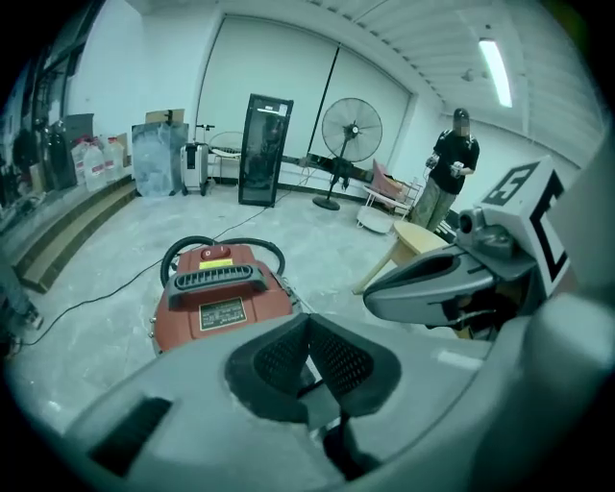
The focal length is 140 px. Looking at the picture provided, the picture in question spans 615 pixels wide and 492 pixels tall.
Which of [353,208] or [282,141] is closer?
[282,141]

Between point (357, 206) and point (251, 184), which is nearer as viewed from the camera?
point (251, 184)

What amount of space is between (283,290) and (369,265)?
3.412 ft

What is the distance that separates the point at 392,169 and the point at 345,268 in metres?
2.811

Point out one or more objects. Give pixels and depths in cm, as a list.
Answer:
- vacuum cleaner [222, 309]: 16.7 cm

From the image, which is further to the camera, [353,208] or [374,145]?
[353,208]

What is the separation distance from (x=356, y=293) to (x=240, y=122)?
249.9cm

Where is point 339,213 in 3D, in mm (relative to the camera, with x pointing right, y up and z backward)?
(455, 379, -1934)

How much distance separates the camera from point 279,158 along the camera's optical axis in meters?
1.272

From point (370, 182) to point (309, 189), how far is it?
147.0 centimetres

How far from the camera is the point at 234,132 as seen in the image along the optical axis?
1.655m

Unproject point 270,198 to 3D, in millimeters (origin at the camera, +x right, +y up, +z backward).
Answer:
(-389, 465, -1504)

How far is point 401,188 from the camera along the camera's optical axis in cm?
203.6

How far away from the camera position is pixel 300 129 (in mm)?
1951

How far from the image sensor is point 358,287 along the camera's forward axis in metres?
0.793

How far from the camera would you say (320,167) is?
241.8 cm

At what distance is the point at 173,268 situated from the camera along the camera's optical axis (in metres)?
0.573

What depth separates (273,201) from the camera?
5.013ft
